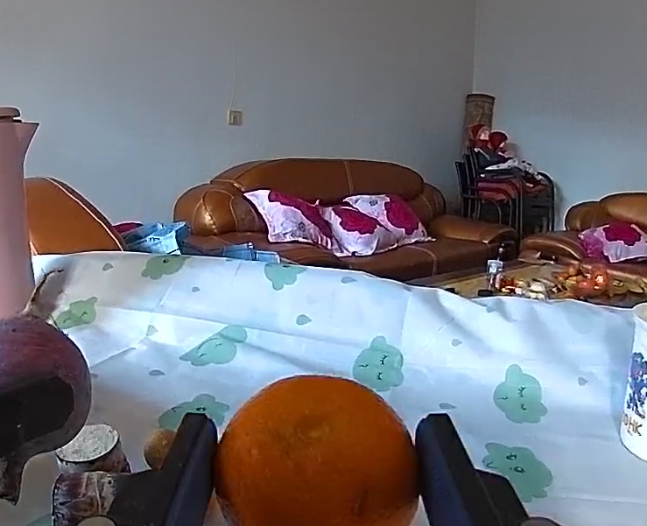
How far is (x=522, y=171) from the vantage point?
4062 mm

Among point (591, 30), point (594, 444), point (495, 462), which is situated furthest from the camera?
point (591, 30)

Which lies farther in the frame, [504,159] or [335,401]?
[504,159]

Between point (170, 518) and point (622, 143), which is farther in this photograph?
point (622, 143)

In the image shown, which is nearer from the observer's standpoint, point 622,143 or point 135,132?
point 135,132

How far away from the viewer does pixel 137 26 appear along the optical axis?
2.584m

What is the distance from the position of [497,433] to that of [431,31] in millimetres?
4449

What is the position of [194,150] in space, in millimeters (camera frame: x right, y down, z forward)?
(-730, -642, 2962)

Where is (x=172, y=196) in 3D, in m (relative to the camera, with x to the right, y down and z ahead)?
(-0.837, -0.375, 2.908)

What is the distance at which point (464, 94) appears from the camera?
4.610 meters

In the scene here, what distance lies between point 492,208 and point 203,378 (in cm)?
392.3

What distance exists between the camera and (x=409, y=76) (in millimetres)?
4079

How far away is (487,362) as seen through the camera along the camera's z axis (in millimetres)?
433

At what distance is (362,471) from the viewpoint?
10.0 centimetres

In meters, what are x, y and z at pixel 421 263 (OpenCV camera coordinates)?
(0.534, -0.001, 2.899)

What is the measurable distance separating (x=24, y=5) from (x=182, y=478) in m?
2.837

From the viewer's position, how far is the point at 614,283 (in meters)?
2.020

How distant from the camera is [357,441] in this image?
104mm

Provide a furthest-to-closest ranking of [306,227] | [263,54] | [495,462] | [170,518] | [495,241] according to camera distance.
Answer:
[495,241] > [263,54] > [306,227] > [495,462] > [170,518]

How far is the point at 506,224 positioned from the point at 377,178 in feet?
3.786

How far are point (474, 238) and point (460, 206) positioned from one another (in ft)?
3.325

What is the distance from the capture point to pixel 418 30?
4.098m

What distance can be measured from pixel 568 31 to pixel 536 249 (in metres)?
2.081
